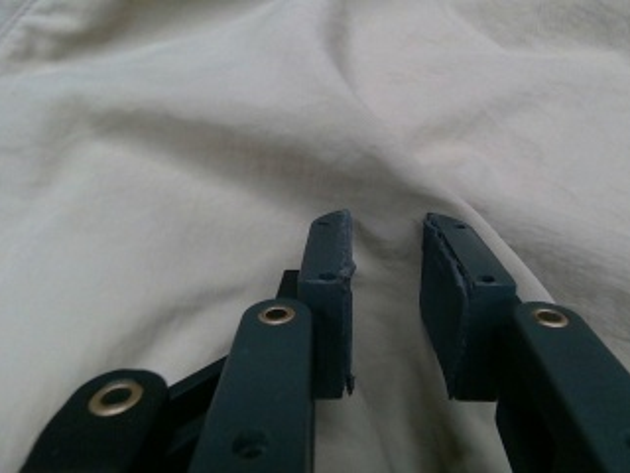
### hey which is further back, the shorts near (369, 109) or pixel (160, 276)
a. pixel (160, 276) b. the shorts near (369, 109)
b

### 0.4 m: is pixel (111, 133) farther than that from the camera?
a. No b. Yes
a

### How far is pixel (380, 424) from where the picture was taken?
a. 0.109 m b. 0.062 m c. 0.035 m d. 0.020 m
a

